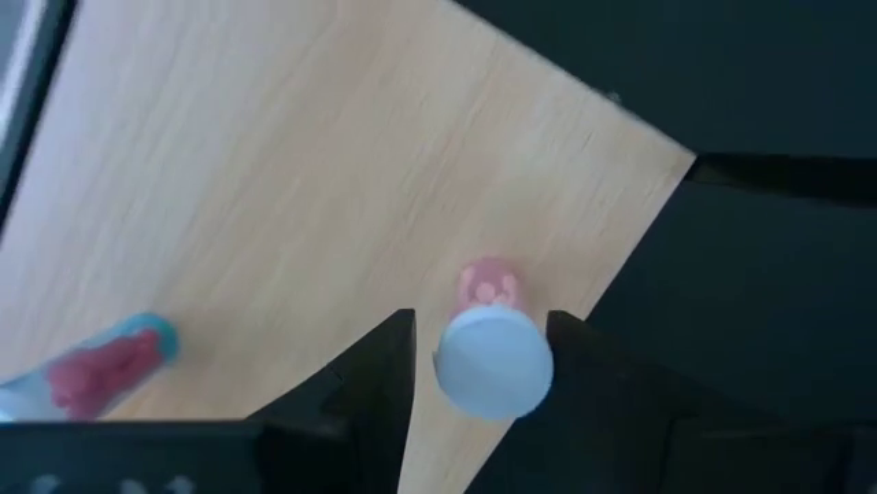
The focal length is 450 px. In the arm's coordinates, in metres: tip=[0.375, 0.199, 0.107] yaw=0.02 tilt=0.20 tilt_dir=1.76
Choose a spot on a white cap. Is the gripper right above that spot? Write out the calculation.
White cap: at (495, 362)
Where the gripper would land: (483, 328)
Offset right in the picture ≈ 0.002 m
Offset up in the picture ≈ -0.001 m
Picture right, in the arm's axes = (cos(yaw), sin(yaw)) = (cos(0.02), sin(0.02)) = (1.000, 0.020)
Picture up, in the arm's axes = (-sin(yaw), cos(yaw)) = (-0.020, 1.000)
Move = offset right * picture right + offset up * picture up = 0.002 * (1.000, 0.020) + (-0.001) * (-0.020, 1.000) = (0.002, -0.001) m
Goal = tip + move = (0.375, 0.199) + (0.002, -0.001) = (0.377, 0.198) m
Length of the move = sqrt(0.002^2 + (-0.001)^2) = 0.002 m
Lined up (within 0.02 m)? 0.002 < 0.02, so yes
